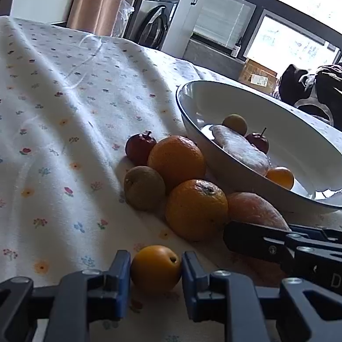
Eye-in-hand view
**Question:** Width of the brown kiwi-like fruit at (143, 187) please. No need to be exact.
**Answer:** 0.03 metres

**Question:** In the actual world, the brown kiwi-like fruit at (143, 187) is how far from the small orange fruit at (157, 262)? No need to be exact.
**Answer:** 0.06 metres

